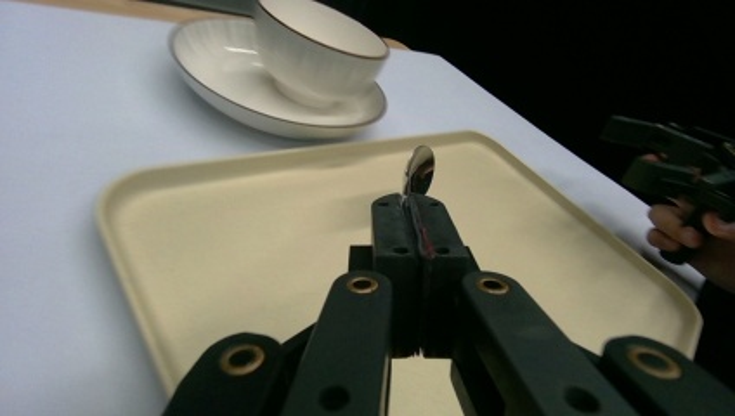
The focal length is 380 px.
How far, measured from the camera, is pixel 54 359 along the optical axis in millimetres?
138

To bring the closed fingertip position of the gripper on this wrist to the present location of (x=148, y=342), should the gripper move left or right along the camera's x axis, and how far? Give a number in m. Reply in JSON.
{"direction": "left", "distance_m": 0.092}

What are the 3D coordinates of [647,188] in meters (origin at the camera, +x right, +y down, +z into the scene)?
(0.211, -0.015, 0.282)

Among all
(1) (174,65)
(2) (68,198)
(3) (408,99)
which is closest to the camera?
(2) (68,198)

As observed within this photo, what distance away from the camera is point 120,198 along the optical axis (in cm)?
19.1

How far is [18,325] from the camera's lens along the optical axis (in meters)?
0.141

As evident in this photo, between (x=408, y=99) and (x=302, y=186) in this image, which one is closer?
(x=302, y=186)

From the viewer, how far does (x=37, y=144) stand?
205mm

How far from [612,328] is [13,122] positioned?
407 millimetres

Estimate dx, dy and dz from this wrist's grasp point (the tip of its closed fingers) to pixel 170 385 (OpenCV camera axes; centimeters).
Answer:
(-8.0, 5.6, 2.0)

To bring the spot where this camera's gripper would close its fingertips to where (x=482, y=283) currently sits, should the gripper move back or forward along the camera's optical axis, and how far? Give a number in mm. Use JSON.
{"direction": "back", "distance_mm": 40}

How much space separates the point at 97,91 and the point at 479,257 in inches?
11.46

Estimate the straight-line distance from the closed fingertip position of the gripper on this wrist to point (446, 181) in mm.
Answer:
235

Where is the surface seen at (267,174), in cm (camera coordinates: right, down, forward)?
(-6.7, -2.3, 25.2)

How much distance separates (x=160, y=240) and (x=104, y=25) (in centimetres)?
25.1

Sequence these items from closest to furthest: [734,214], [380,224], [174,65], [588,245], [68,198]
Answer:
[380,224]
[68,198]
[734,214]
[174,65]
[588,245]

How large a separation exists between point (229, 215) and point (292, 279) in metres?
0.054

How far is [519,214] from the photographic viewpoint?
34.5cm

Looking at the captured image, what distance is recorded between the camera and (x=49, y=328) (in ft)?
0.473

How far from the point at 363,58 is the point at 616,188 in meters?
0.414

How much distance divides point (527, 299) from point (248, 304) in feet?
0.474

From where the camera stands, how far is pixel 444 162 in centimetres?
36.5

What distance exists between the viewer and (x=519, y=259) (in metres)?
0.294

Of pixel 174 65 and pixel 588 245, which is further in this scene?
pixel 588 245

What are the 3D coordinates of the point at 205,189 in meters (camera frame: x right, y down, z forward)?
(-0.096, -0.011, 0.223)

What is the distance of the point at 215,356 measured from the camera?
5.8 cm

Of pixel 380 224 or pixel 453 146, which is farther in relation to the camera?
pixel 453 146
